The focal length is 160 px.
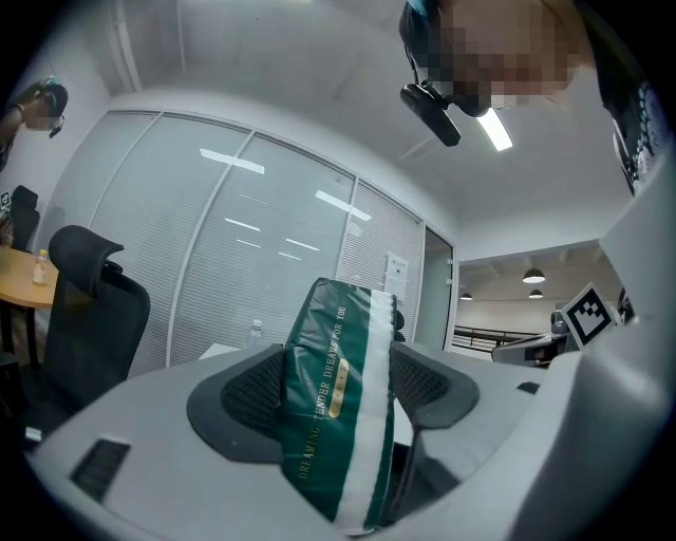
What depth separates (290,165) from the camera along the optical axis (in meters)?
1.229

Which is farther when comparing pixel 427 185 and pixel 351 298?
pixel 427 185

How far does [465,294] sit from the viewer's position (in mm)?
4600

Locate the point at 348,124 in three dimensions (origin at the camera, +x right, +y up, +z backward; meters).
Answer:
(0.151, 1.863, -1.603)

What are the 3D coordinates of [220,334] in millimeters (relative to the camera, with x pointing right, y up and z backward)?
(-773, -428, -885)

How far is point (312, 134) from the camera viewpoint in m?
1.368

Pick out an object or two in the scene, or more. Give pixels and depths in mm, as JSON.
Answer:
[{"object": "tissue pack", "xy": [340, 412], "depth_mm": 64}]

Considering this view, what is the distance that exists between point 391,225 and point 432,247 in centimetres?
114.5

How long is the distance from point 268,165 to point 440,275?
8.771ft

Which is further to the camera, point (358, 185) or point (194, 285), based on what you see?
point (358, 185)

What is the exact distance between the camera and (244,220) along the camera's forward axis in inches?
40.69

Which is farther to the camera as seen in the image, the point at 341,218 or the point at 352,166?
the point at 352,166

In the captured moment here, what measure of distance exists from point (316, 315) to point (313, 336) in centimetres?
1.4

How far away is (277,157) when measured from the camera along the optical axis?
1.179 m

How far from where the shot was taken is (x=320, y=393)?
69 millimetres

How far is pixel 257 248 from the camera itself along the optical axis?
3.466 feet

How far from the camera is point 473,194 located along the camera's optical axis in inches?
86.69

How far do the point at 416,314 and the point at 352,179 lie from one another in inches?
63.93
